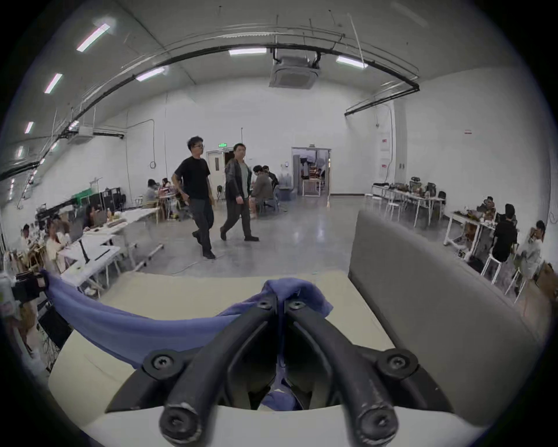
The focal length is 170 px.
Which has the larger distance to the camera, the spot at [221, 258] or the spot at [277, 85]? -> spot at [277, 85]
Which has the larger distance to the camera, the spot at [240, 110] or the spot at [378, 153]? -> spot at [378, 153]
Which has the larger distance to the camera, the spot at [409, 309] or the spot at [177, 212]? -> spot at [177, 212]
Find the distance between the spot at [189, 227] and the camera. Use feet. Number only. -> 12.0
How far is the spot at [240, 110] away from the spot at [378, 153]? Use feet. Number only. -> 21.2
